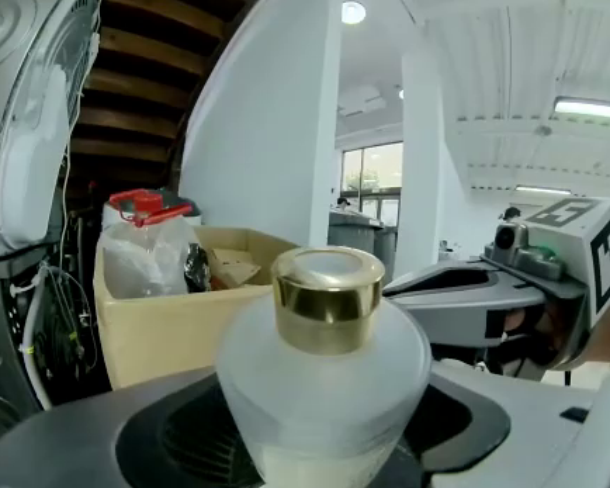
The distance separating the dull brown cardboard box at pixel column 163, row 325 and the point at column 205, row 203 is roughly 140.7 cm.
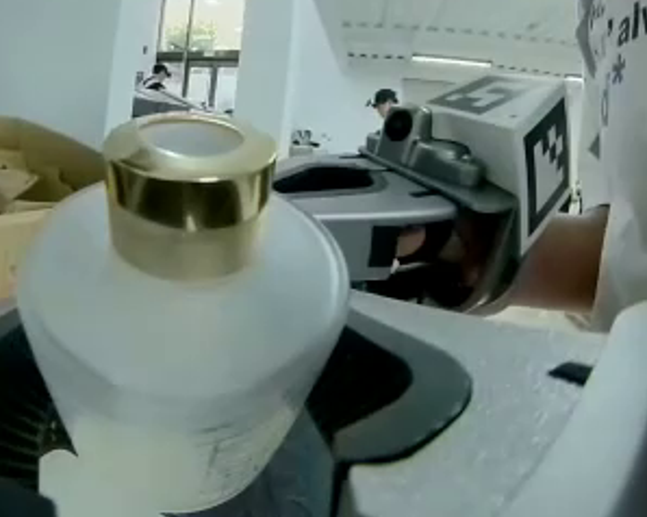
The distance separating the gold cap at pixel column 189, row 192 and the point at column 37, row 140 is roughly 93.5 cm.
